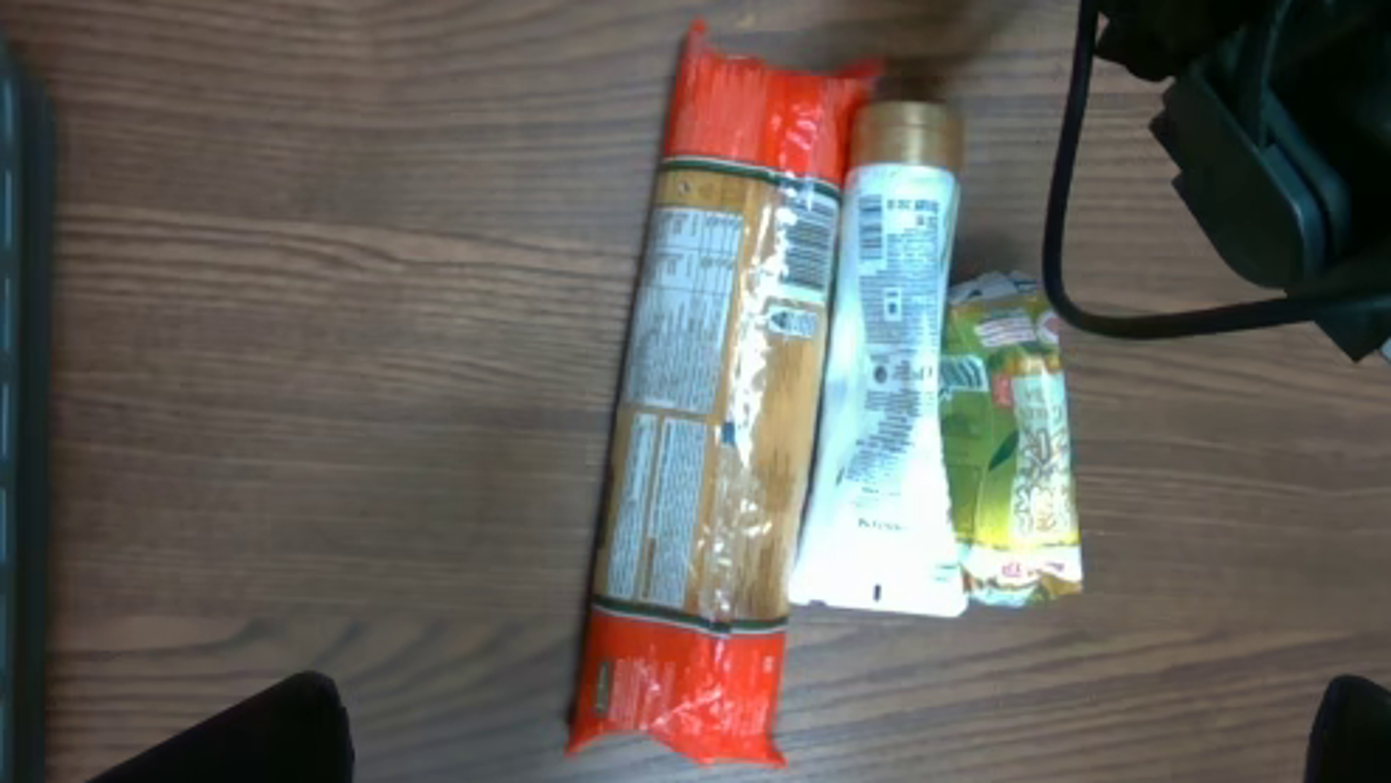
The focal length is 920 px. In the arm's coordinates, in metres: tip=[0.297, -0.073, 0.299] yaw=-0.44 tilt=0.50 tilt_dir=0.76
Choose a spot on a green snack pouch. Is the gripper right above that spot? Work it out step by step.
Green snack pouch: pixel (1009, 443)
Where the gripper would land: (672, 497)
Error right in the image ≈ 0.135 m
Error up in the image ≈ 0.023 m
Image right, in the arm's axes = (cos(yaw), sin(yaw)) = (cos(-0.44), sin(-0.44)) = (0.905, -0.426)
Image up, in the arm's axes = (-sin(yaw), cos(yaw)) = (0.426, 0.905)
Move = error right * image right + error up * image up = 0.135 * (0.905, -0.426) + 0.023 * (0.426, 0.905) = (0.132, -0.037) m
Target = tip + move = (0.297, -0.073) + (0.132, -0.037) = (0.429, -0.110) m
Length of the move = sqrt(0.132^2 + (-0.037)^2) = 0.137 m
Lined up (within 0.02 m)? 0.137 >= 0.02, so no
